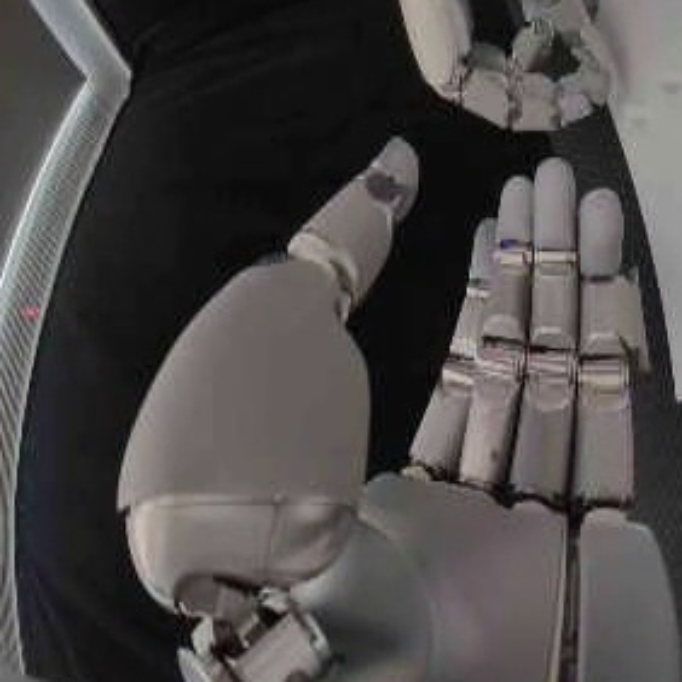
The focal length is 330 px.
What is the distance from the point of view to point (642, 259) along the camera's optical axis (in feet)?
0.579

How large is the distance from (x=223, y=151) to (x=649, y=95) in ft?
3.477

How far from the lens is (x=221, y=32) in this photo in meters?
1.212

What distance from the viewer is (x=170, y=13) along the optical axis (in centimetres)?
110.6

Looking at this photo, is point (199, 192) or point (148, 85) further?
point (148, 85)

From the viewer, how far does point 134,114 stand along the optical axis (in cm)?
133.9

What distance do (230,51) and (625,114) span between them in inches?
56.47

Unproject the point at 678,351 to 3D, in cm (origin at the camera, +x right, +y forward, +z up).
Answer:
(20.4, 13.2, -1.4)

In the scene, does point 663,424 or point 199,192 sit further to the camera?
point 199,192

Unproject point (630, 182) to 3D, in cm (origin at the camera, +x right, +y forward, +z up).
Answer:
(22.4, 17.7, 9.4)

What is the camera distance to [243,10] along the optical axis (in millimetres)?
1115

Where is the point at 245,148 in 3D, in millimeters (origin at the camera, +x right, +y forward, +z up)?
(-298, 897, 448)

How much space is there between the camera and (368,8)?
83.9cm

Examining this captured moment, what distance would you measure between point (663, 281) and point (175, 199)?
1170 mm

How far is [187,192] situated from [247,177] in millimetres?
251

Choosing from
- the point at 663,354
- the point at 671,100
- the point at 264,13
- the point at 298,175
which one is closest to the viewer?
the point at 671,100

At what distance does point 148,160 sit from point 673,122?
148.5 cm

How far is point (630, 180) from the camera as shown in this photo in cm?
17.6

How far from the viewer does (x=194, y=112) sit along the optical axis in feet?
3.557

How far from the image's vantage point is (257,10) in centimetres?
111.6

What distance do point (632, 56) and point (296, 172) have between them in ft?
2.470

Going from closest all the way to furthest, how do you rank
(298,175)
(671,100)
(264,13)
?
1. (671,100)
2. (298,175)
3. (264,13)
